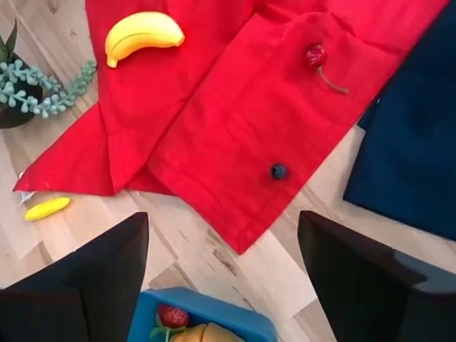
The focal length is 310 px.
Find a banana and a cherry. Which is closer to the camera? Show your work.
Banana: pixel (148, 28), depth ≈ 32.2 cm
Cherry: pixel (315, 56), depth ≈ 27.6 cm
Depths: 27.6 < 32.2
Closer to the camera: cherry
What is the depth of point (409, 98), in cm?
25.4
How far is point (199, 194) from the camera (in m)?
0.305
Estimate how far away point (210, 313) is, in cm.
23.5
